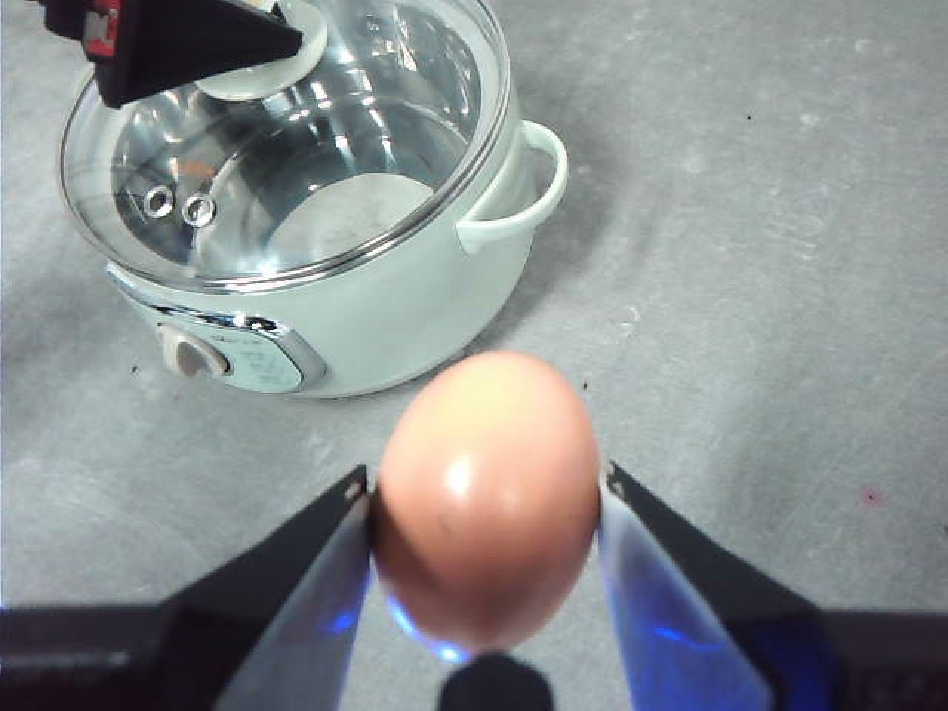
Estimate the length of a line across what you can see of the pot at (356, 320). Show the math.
Actual size ≈ 21.8 cm
Edges: (117, 285), (517, 106)
Apparent size = sqrt((517 - 117)^2 + (285 - 106)^2) = 438 px
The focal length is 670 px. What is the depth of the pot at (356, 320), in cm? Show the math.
Distance = focal length * actual size / apparent size = 670 * 21.8 / 438 = 33.3 cm
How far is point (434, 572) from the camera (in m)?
0.107
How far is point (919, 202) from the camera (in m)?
0.425
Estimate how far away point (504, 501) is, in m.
0.107
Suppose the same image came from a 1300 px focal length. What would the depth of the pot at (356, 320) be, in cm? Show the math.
Distance = focal length * actual size / apparent size = 1300 * 21.8 / 438 = 64.7 cm
